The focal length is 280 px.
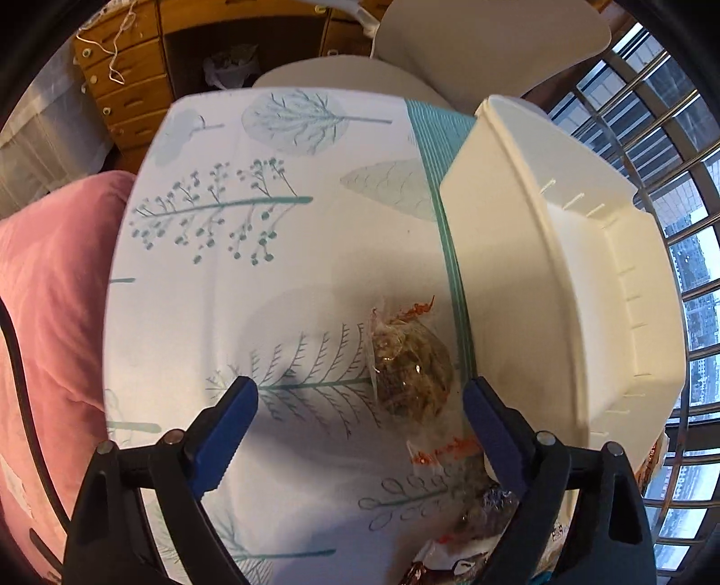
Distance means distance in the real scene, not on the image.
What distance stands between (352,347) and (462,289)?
0.08 m

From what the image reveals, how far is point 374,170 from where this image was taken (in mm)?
187

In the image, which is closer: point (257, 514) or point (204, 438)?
point (204, 438)

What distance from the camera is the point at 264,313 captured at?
5.77 inches

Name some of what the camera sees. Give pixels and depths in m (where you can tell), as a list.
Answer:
- white plastic bin (530,287): 0.110 m
- pink bed (45,293)
- white chair (473,41)
- clear-wrapped brown snack ball (411,365)

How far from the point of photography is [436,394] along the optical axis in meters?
0.14

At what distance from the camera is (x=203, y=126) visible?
167 millimetres

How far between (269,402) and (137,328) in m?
0.09

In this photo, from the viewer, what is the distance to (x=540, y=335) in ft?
0.34

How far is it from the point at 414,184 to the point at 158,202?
0.19 metres

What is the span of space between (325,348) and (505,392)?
103mm

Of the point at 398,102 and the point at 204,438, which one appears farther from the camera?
the point at 398,102

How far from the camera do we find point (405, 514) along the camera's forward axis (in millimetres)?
135

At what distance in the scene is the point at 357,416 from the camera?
0.14 meters

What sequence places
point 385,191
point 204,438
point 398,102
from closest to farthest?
point 204,438 → point 385,191 → point 398,102

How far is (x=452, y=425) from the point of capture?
15.5cm

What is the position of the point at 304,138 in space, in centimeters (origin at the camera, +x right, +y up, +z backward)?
(-4.1, 12.8, -18.2)

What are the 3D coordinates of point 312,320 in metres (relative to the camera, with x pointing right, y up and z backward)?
(-0.025, -0.008, -0.152)
